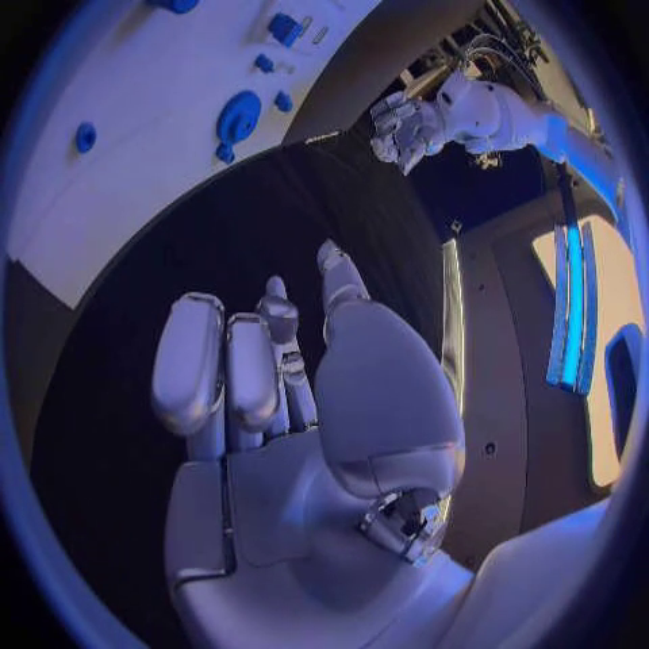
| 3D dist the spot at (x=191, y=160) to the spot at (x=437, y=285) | 2.153 metres |
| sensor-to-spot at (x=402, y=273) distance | 1.234 metres |
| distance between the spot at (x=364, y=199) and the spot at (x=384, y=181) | 0.530 metres |
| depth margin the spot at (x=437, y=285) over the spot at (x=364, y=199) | 0.629 metres |
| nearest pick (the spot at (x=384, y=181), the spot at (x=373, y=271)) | The spot at (x=373, y=271) |
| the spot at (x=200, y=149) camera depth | 0.146 metres |
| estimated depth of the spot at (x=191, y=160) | 0.146 metres |
